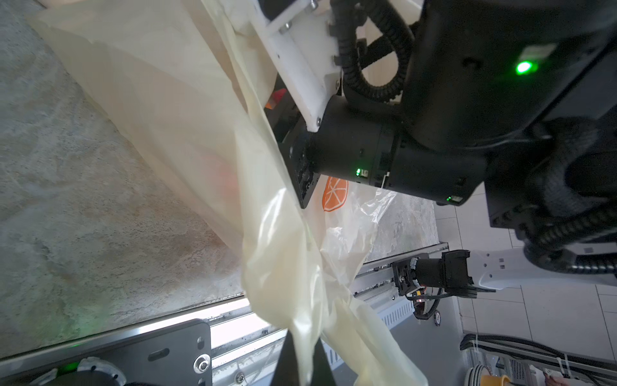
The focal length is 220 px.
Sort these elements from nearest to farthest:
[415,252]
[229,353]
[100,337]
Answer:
[100,337]
[229,353]
[415,252]

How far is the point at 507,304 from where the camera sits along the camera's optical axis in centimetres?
66.9

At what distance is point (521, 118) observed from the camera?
0.268 ft

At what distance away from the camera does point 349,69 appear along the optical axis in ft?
0.370

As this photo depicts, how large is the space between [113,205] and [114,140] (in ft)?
0.183

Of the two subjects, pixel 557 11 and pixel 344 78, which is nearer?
pixel 557 11

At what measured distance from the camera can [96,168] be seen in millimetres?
186

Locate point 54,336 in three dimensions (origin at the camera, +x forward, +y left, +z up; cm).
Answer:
(15.7, 18.0, -9.2)

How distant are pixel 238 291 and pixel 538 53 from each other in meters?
0.276

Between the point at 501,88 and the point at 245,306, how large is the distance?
269 millimetres

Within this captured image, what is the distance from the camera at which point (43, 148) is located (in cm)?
16.6

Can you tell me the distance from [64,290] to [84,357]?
0.049 metres

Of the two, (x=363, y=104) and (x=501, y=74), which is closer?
(x=501, y=74)

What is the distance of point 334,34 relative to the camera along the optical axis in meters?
0.099

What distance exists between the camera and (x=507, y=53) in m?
0.064

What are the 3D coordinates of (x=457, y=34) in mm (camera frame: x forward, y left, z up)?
(67, -49, 49)

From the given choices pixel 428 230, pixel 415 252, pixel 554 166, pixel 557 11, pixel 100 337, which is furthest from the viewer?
pixel 428 230

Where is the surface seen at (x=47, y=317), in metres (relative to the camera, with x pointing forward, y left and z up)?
(0.155, 0.184, -0.079)

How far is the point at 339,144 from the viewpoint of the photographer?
0.138m

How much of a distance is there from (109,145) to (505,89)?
0.269 meters

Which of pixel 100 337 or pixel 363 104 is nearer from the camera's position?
pixel 363 104

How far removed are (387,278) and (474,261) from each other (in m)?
0.165

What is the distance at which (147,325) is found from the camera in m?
0.192
